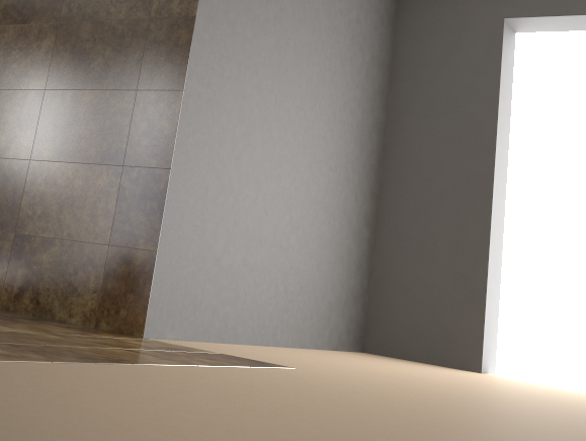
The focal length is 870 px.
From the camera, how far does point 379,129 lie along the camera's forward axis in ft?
19.2

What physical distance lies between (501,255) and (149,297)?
2.76 meters

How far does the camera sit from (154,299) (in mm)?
3830

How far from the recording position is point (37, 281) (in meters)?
4.10

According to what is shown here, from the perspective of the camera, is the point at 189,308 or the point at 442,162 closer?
the point at 189,308

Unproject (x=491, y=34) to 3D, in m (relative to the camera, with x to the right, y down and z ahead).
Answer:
(1.30, -1.21, 5.70)

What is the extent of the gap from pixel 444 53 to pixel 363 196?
1.11 meters

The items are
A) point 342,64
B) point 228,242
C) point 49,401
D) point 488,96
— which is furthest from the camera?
point 488,96

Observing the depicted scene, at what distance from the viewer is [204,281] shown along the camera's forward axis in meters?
4.16

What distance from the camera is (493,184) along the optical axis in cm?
558

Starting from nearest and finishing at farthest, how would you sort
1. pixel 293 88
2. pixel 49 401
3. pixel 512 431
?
pixel 49 401, pixel 512 431, pixel 293 88

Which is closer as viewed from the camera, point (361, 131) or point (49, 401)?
point (49, 401)

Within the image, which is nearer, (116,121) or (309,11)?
(116,121)

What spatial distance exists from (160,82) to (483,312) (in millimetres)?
2604

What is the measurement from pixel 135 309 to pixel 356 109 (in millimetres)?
2279

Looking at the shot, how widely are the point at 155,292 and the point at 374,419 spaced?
1.82 metres

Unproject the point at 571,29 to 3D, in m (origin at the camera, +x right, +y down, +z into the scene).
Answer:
(1.83, -1.24, 5.74)

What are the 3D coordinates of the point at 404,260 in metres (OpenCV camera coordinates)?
(0.70, 0.23, 5.78)

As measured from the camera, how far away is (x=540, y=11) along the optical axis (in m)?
5.57

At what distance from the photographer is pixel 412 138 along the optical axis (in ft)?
19.2

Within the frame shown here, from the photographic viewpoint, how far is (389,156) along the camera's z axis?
5.92 m

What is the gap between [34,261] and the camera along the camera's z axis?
4.13 metres

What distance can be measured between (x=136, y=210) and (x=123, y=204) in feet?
0.26
